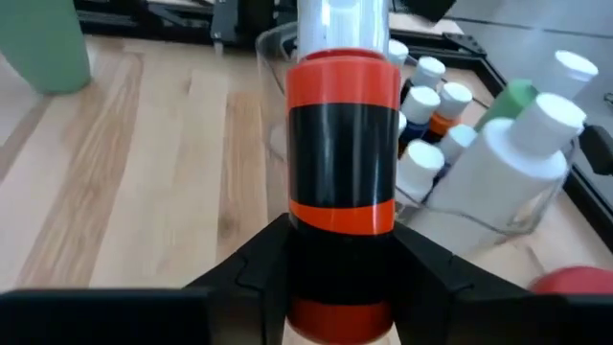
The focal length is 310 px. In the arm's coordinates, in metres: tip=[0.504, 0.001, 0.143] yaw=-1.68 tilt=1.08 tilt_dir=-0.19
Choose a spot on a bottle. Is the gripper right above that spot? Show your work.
Bottle: at (511, 164)
Going straight down, the gripper lands at: (337, 226)
Gap right in the image: about 0.104 m
Gap up in the image: about 0.057 m
Image right, in the arm's axes = (cos(yaw), sin(yaw)) = (cos(-1.68), sin(-1.68)) = (-0.109, -0.994)
Image up, in the arm's axes = (-sin(yaw), cos(yaw)) = (0.994, -0.109)
Move = gap right * image right + gap up * image up = 0.104 * (-0.109, -0.994) + 0.057 * (0.994, -0.109) = (0.045, -0.110) m
Goal = tip + move = (0.504, 0.001) + (0.045, -0.110) = (0.549, -0.109) m
Length of the move = sqrt(0.045^2 + (-0.110)^2) = 0.119 m
Lined up (within 0.02 m)? 0.119 >= 0.02, so no
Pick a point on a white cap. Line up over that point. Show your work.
White cap: at (422, 101)
Going straight down, the gripper lands at: (337, 226)
Gap right in the image: about 0.093 m
Gap up in the image: about 0.157 m
Image right, in the arm's axes = (cos(yaw), sin(yaw)) = (cos(-1.68), sin(-1.68)) = (-0.109, -0.994)
Image up, in the arm's axes = (-sin(yaw), cos(yaw)) = (0.994, -0.109)
Move = gap right * image right + gap up * image up = 0.093 * (-0.109, -0.994) + 0.157 * (0.994, -0.109) = (0.146, -0.110) m
Goal = tip + move = (0.504, 0.001) + (0.146, -0.110) = (0.650, -0.109) m
Length of the move = sqrt(0.146^2 + (-0.110)^2) = 0.183 m
Lined up already (within 0.02 m)? 0.183 >= 0.02, so no
